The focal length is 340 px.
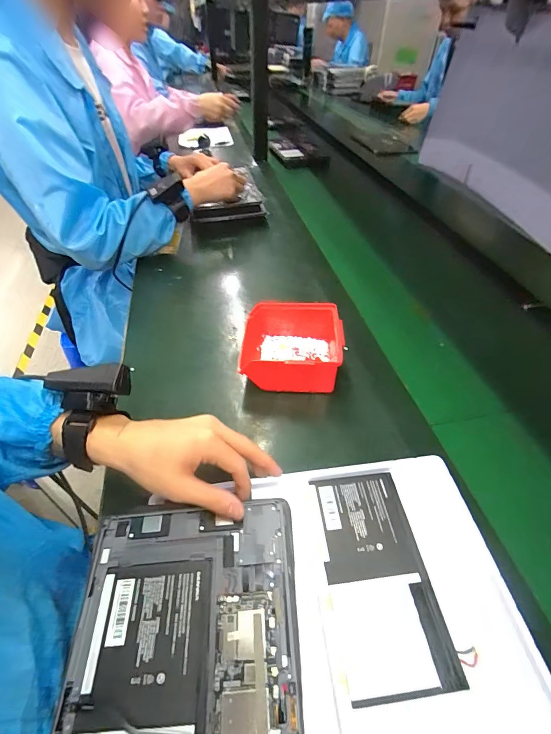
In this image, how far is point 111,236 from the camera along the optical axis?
627 mm

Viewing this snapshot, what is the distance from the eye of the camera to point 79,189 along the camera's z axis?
22.68 inches

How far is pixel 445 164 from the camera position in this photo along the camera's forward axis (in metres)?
0.830

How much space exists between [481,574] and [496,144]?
0.856 meters

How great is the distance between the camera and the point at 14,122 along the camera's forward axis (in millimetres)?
512

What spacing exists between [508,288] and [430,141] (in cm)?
42.1

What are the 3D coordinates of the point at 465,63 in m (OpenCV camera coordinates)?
(0.369, -0.590, 0.655)

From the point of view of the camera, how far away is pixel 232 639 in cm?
25.5

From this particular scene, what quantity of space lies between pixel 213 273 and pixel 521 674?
2.253ft

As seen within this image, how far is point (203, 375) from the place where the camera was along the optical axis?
0.506 meters

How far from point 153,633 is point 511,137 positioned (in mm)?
1009

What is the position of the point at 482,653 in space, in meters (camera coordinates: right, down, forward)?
(0.165, 0.229, 0.270)

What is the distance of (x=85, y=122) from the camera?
1.982ft

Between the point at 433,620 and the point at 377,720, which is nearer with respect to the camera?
the point at 377,720

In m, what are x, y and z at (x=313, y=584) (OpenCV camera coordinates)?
(0.034, 0.197, 0.305)

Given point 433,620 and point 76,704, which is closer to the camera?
point 76,704

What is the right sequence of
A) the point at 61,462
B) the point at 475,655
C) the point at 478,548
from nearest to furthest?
the point at 475,655, the point at 478,548, the point at 61,462

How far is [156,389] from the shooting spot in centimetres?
50.3

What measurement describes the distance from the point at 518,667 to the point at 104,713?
0.307m

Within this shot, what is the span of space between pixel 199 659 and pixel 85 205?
0.660m

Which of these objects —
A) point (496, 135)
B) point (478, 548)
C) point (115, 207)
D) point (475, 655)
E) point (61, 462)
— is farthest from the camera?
point (496, 135)

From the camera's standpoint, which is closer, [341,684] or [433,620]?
[341,684]

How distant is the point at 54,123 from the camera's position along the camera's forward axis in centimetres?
55.9
